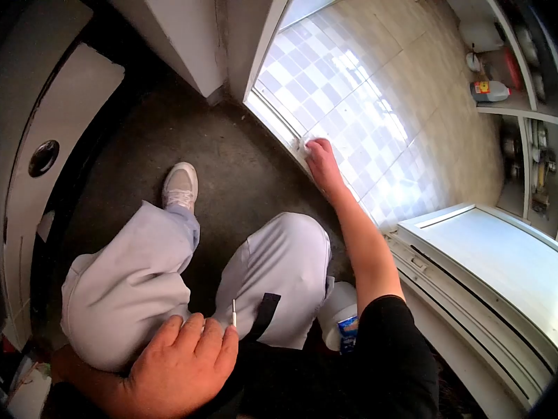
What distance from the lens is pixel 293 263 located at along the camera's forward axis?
0.354 metres

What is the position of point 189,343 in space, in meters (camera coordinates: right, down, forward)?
(-0.088, 0.134, 0.171)

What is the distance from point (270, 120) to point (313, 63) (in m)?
0.259

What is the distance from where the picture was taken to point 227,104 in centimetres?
53.7

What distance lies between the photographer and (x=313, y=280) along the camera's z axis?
0.363m

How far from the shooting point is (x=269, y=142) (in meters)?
0.601

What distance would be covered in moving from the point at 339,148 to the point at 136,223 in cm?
59.7

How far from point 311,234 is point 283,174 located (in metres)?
0.297

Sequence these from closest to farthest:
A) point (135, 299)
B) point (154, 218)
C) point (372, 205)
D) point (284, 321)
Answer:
point (135, 299) → point (154, 218) → point (284, 321) → point (372, 205)

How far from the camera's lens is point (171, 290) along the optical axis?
0.232m

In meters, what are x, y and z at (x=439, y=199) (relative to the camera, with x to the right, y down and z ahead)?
(0.790, -0.050, 0.840)

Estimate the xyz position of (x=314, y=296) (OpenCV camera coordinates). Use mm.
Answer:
(66, 158, 366)

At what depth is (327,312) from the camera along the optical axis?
2.201 ft

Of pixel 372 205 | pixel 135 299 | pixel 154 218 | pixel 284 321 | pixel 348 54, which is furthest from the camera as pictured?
pixel 372 205

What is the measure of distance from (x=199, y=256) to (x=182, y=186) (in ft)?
0.837

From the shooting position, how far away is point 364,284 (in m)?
0.367

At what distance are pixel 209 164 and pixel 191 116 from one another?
15.1cm

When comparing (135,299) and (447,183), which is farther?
(447,183)

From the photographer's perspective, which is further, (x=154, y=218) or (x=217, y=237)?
(x=217, y=237)

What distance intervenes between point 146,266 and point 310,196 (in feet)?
1.775

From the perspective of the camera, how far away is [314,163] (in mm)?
542

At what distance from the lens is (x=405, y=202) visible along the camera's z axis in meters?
0.780

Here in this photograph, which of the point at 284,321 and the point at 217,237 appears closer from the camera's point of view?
the point at 284,321
